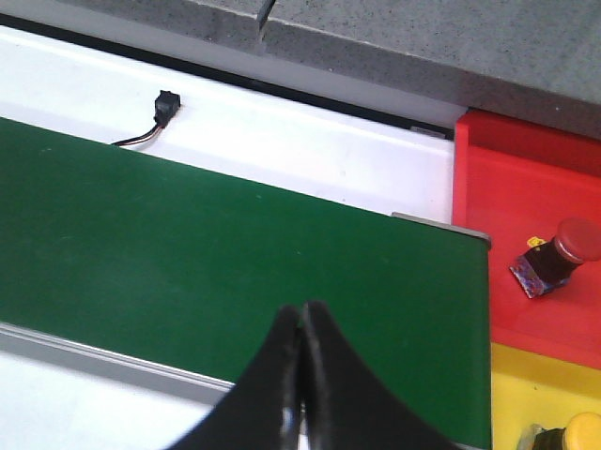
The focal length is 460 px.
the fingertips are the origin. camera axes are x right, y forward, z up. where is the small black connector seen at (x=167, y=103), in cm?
(-13.5, 35.3, 14.4)
